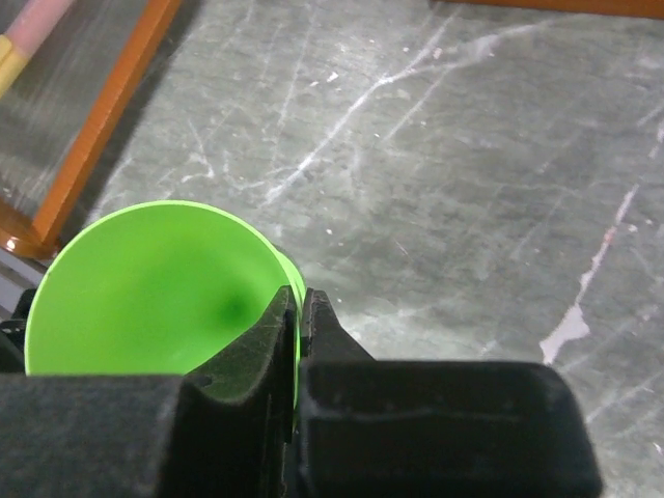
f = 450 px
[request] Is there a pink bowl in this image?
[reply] nope
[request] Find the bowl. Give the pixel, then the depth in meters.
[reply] (149, 296), 0.170 metres
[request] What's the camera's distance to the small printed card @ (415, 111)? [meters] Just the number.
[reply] not visible
